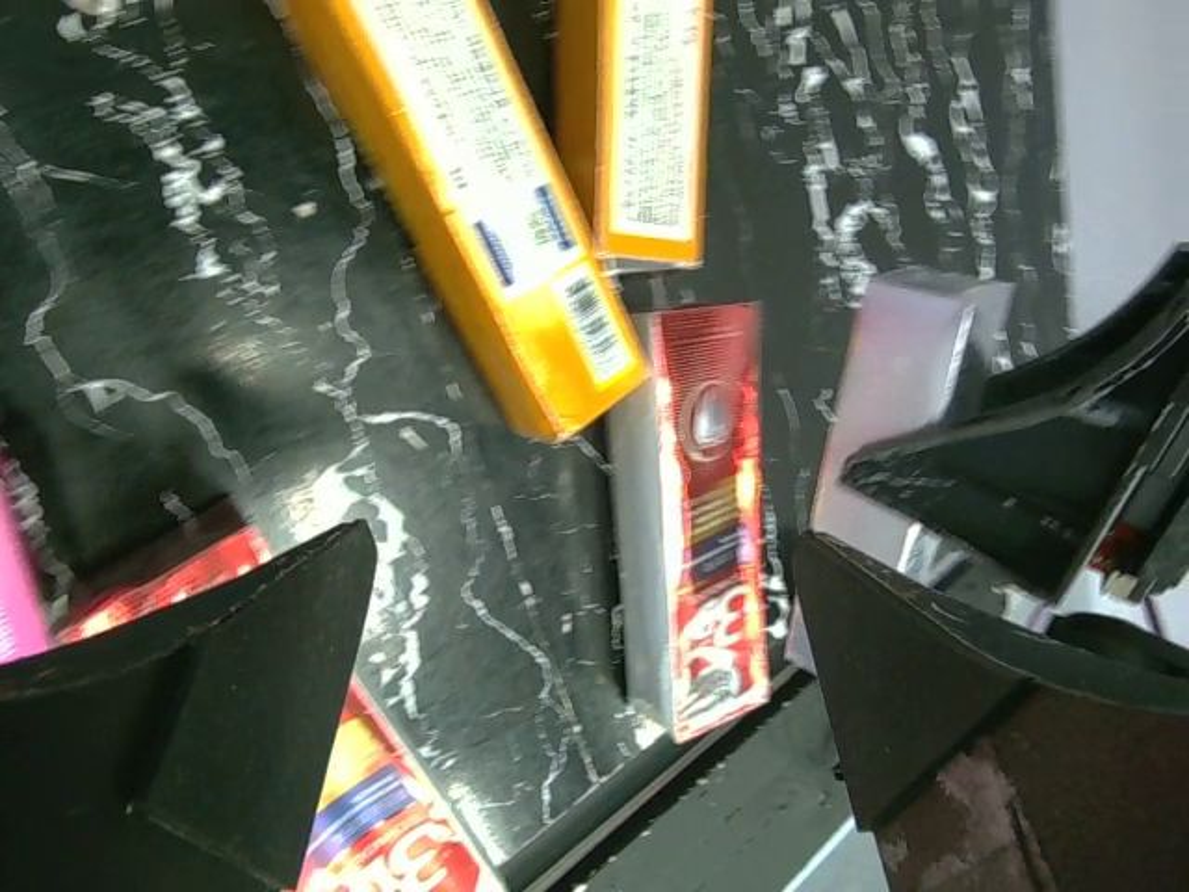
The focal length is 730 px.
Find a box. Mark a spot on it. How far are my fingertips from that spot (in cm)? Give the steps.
Where the fingertips would meet: pixel (587, 547), depth ≈ 14.9 cm
Box: pixel (422, 78), depth ≈ 22.2 cm
Forward = object depth - fingertip depth = 22.2 - 14.9 = 7.3 cm
Right of the fingertips ≈ -5.2 cm
Down from the fingertips ≈ -13.5 cm
Total distance = √(forward² + right² + down²) = √(7.3² + (-5.2)² + (-13.5)²) = 16.2 cm
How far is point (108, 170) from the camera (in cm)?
21.4
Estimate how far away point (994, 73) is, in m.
0.469
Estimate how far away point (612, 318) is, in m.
0.275
